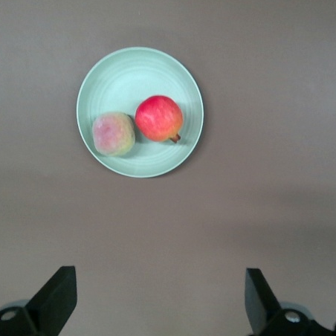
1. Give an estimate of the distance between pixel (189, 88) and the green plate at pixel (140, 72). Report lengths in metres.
0.095
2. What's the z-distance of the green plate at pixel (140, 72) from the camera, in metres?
0.522
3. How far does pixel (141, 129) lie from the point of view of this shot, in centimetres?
48.0
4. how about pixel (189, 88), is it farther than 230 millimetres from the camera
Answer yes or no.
yes
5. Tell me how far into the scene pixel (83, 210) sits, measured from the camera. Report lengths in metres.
0.585
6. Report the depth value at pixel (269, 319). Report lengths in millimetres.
108
